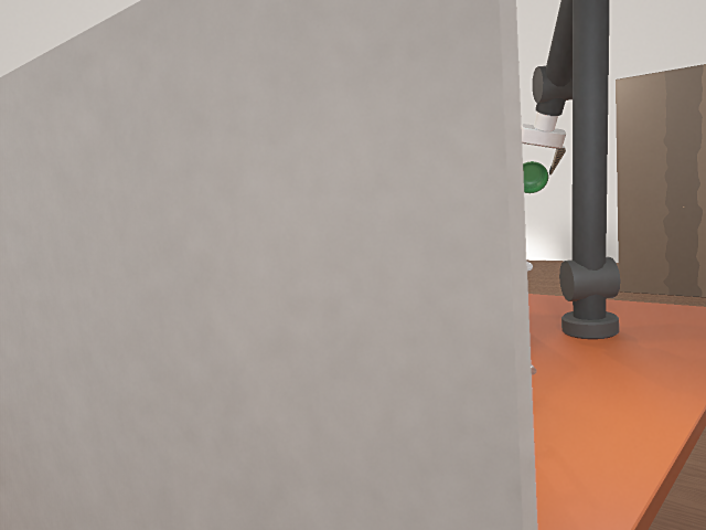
Depth check: is the spot at pixel (554, 305) in front of the spot at pixel (387, 497) from the camera's point of view? Format: JSON
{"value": false}

Compute the norm of the vector from the bowl located at (534, 177) to the spot at pixel (387, 497). (Unit: mm) Format: JSON
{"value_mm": 1258}

is the bowl located at (534, 177) nearer to camera compared to the spot at pixel (81, 455)
Format: JSON
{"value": false}

